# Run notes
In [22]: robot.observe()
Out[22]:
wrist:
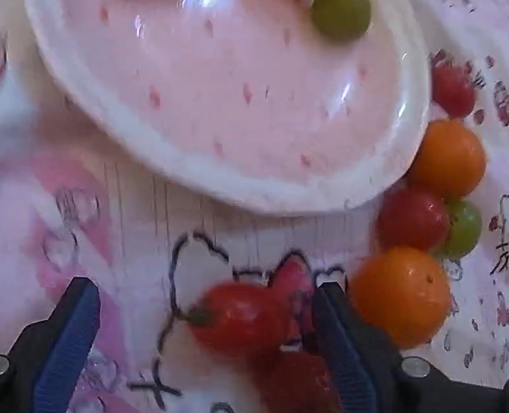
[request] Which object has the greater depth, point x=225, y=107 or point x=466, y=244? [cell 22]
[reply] Point x=466, y=244 is further.
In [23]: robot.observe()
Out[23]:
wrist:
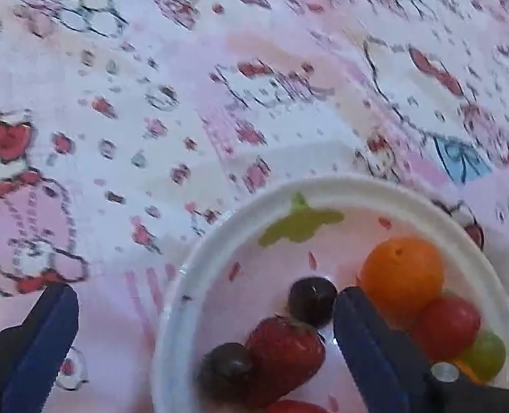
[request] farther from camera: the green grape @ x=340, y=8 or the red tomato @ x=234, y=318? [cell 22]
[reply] The farther one is the green grape.
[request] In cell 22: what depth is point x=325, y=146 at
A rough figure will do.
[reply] The camera is 17 centimetres from point x=325, y=146.
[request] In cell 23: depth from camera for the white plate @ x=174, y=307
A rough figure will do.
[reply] I'd say 15 centimetres.
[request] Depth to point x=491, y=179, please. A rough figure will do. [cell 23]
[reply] Depth: 25 centimetres.
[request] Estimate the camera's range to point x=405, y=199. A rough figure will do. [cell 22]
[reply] Roughly 17 centimetres.
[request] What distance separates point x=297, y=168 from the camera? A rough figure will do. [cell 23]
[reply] Around 21 centimetres.
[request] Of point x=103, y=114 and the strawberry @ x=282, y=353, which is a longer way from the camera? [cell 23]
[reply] point x=103, y=114
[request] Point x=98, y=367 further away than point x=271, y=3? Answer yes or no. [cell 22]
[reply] No.
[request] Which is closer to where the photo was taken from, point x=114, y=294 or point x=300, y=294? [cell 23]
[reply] Point x=114, y=294 is the nearer one.
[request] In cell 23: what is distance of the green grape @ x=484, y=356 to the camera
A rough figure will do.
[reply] Roughly 17 centimetres.
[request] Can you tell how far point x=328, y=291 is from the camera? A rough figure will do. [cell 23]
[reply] 18 centimetres or so.
